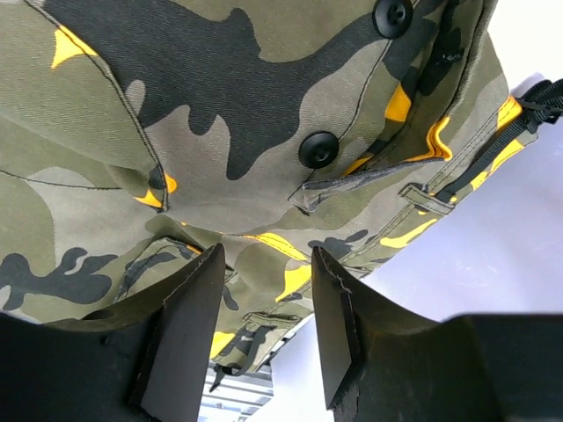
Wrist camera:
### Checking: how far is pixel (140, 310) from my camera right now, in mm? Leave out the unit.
80

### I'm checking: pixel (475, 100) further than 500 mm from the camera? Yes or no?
No

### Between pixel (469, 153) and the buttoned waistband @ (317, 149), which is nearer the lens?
buttoned waistband @ (317, 149)

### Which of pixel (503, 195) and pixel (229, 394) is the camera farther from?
pixel (229, 394)

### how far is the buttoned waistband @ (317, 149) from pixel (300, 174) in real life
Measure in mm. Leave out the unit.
16

